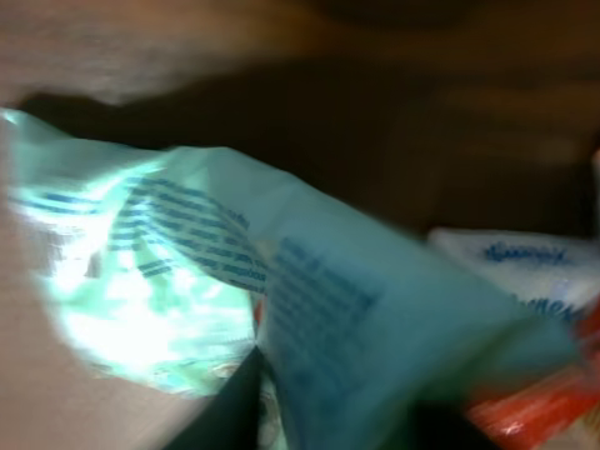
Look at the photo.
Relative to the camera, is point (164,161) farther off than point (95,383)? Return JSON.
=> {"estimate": false}
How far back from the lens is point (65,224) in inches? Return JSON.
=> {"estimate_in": 4.2}
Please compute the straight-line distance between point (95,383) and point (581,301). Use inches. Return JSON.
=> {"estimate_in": 6.3}
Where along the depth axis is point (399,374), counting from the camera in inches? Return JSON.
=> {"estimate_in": 2.4}
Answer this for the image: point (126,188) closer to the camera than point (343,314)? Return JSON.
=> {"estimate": false}
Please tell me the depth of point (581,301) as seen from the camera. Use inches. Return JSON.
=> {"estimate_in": 4.0}
